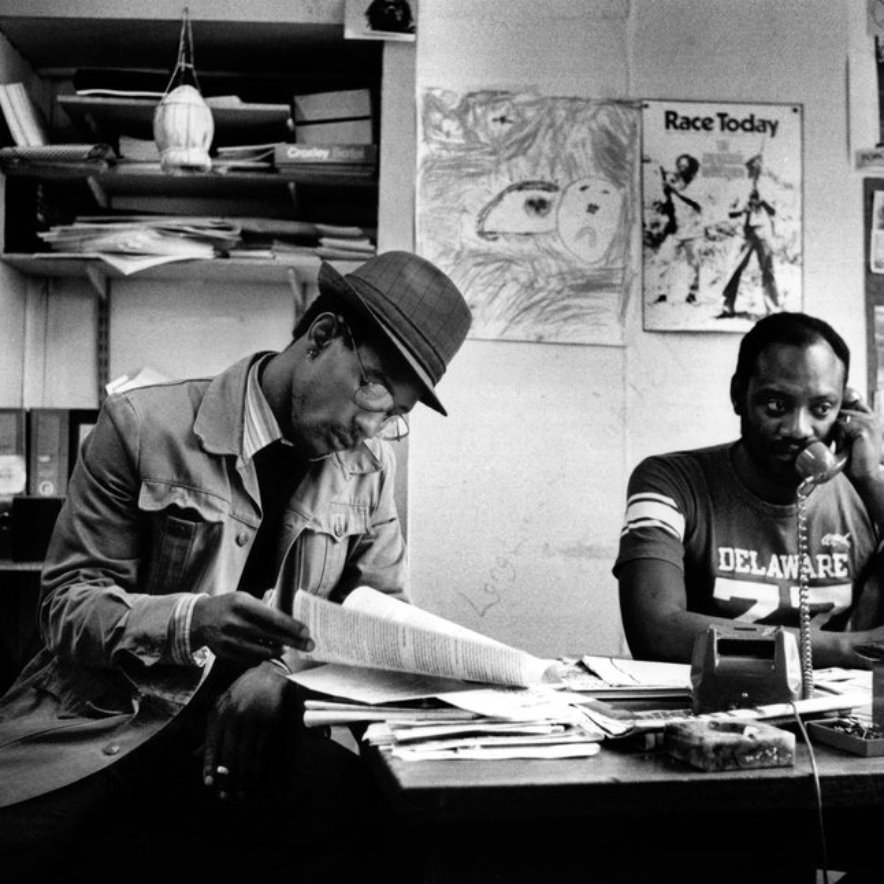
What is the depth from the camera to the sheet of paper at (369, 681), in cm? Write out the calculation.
Opposite edges: (300, 670), (461, 691)
True size across the view ≈ 22.1 cm
Size in the image = √((461 − 300)² + (691 − 670)²) = 162 px
Focal length ≈ 1080 px
Depth = focal length × true size ÷ size in the image = 1080 × 22.1 ÷ 162 = 147.3 cm
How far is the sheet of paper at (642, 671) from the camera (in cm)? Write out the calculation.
Opposite edges: (584, 667), (690, 676)
True size across the view ≈ 17.1 cm
Size in the image = √((690 − 584)² + (676 − 667)²) = 106 px
Depth = focal length × true size ÷ size in the image = 1080 × 17.1 ÷ 106 = 174.2 cm
